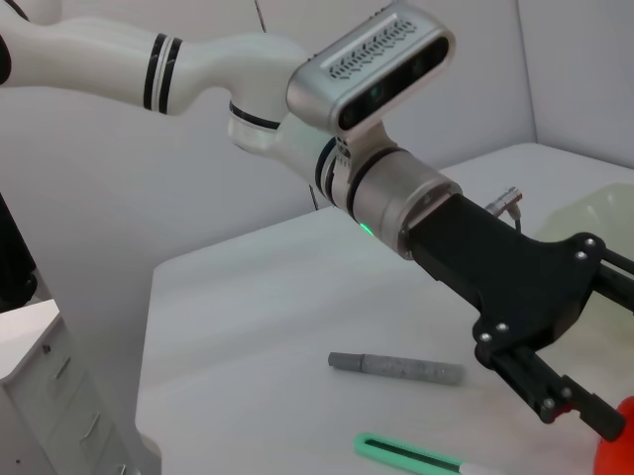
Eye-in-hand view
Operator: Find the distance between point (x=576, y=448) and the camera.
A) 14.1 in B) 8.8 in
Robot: A)
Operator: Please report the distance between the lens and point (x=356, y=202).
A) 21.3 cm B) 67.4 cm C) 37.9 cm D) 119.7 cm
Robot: C)
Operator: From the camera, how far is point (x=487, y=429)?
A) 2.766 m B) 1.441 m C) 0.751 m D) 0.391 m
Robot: D)
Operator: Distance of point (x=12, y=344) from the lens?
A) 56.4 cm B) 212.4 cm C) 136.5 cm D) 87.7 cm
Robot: C)
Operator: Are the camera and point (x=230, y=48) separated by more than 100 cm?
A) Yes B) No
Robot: B)
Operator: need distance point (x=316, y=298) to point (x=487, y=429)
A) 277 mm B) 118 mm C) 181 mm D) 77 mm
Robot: A)
